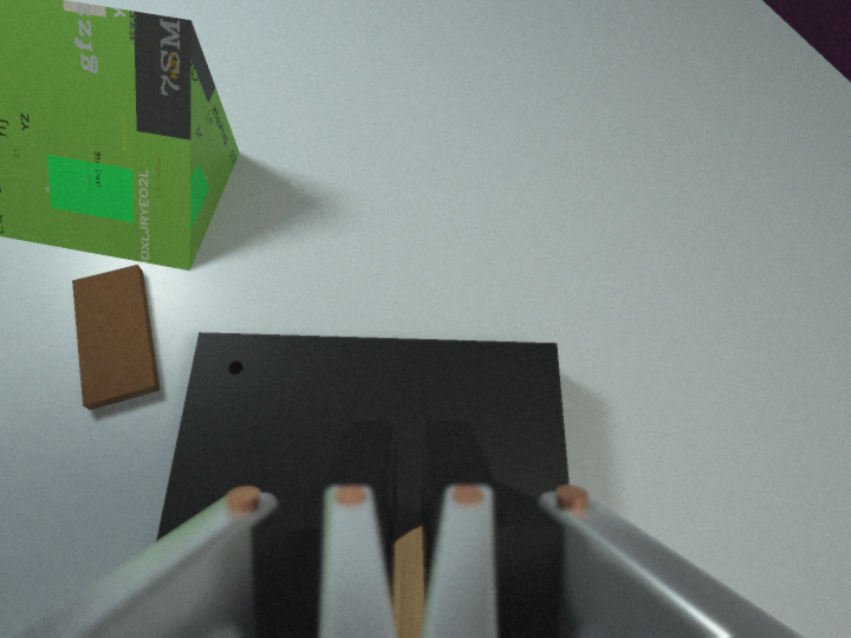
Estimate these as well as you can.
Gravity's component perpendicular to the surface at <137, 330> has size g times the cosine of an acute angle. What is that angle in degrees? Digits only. 0
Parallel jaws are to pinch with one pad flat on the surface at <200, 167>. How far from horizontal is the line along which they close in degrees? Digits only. 0
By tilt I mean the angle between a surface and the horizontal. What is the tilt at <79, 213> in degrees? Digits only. 47
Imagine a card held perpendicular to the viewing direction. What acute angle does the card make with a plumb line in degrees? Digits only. 64
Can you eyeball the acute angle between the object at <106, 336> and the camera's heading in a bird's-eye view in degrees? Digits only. 22
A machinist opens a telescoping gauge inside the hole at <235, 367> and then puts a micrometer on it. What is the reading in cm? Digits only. 0.6
